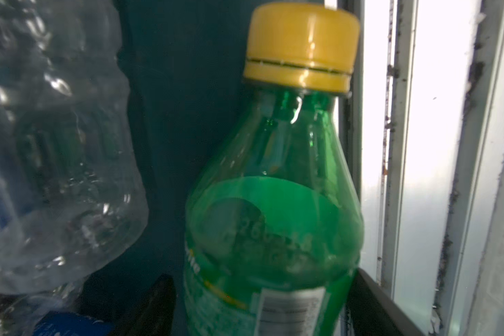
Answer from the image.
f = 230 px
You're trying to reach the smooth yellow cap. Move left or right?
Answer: right
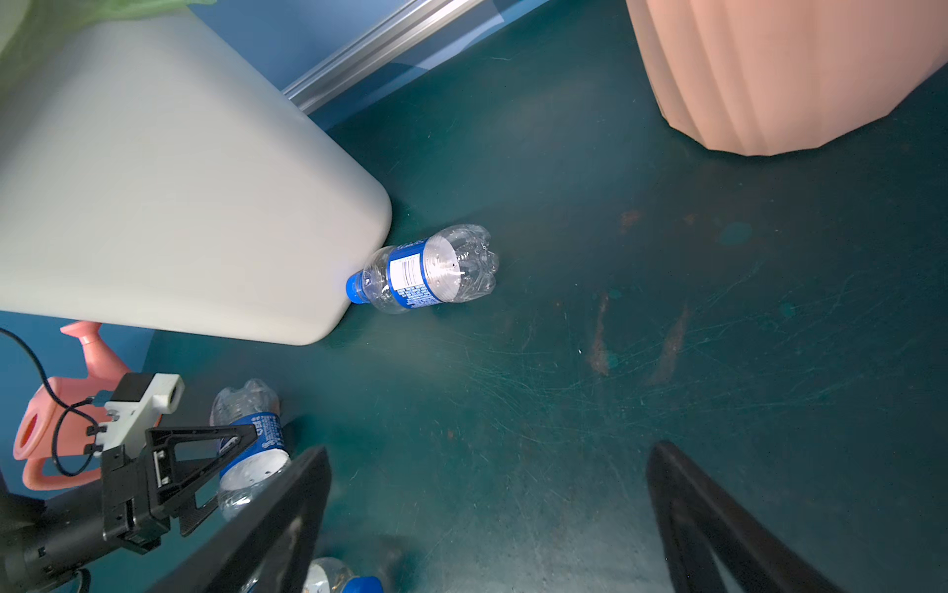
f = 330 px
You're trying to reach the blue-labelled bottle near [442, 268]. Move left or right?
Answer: left
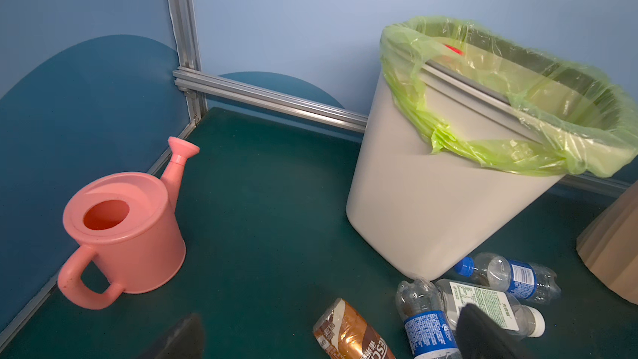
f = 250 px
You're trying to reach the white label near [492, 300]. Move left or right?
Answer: right
